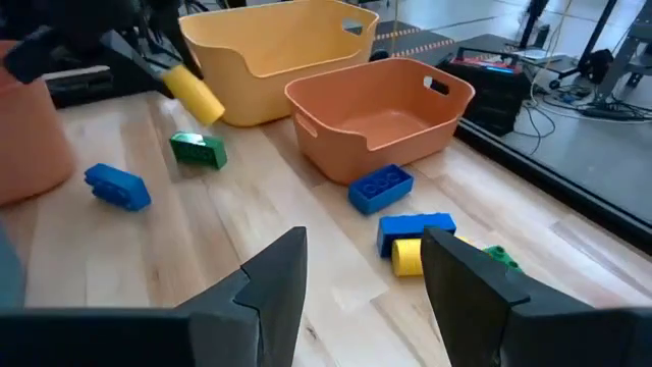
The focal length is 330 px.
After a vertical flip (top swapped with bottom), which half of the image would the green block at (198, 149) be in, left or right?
left

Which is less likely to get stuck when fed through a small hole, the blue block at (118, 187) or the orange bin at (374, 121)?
the blue block

